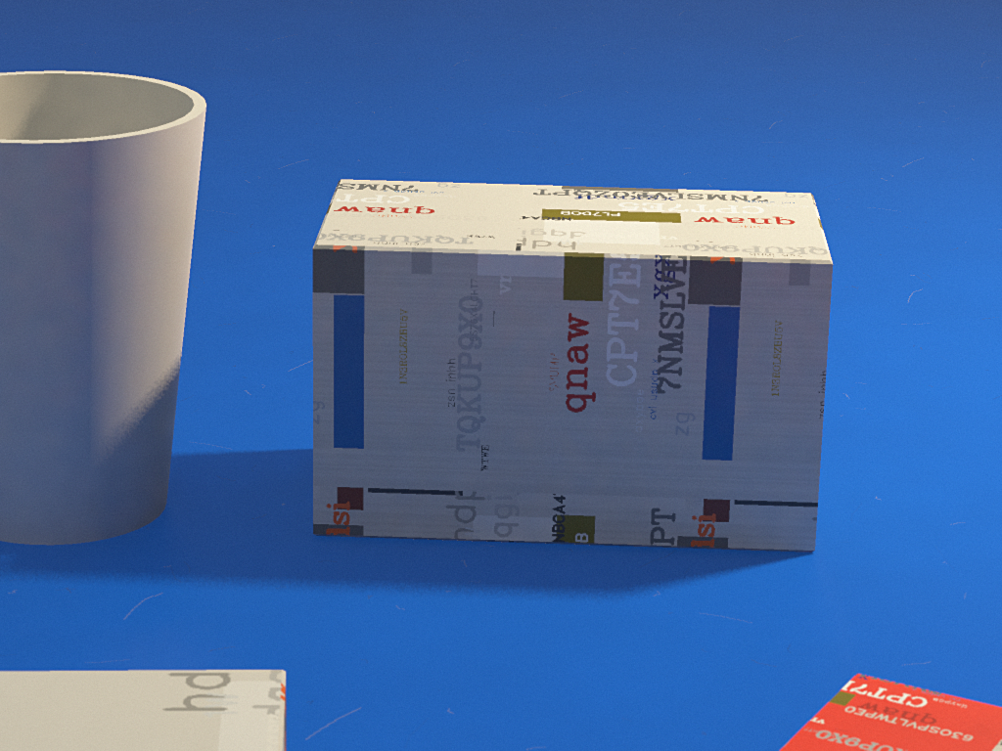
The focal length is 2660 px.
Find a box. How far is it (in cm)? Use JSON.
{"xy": [569, 365], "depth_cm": 65.4}
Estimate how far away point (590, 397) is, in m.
0.657
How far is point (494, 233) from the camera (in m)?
0.661
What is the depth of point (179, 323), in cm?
66.7
